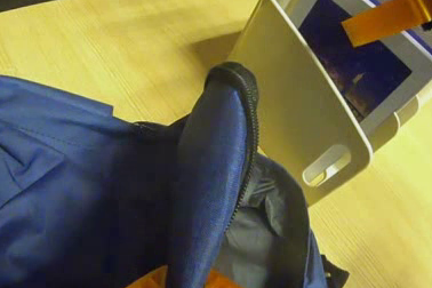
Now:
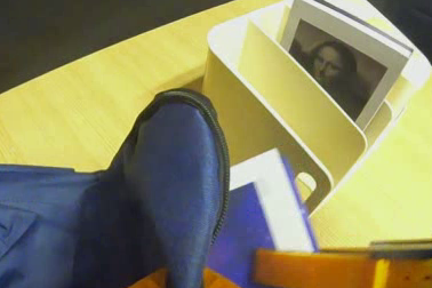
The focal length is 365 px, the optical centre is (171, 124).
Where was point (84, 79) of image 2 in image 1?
[98, 15]
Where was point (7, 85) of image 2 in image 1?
[15, 4]
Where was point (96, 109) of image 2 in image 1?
[111, 45]
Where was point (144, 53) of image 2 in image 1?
[167, 0]
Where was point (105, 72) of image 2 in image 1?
[124, 10]
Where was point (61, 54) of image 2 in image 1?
out of view
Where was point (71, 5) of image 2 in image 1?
out of view
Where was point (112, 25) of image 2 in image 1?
out of view
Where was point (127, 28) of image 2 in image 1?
out of view
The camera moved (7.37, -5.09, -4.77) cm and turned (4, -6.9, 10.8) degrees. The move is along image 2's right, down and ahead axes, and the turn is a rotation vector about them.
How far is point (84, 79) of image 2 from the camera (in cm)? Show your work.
Same point in image 1: (98, 15)
Lens distortion: too large to triangulate
Depth by eye ≈ 62.8 cm
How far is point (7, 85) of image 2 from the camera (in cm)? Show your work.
Same point in image 1: (15, 4)
Lens distortion: too large to triangulate
Depth by eye ≈ 56.7 cm
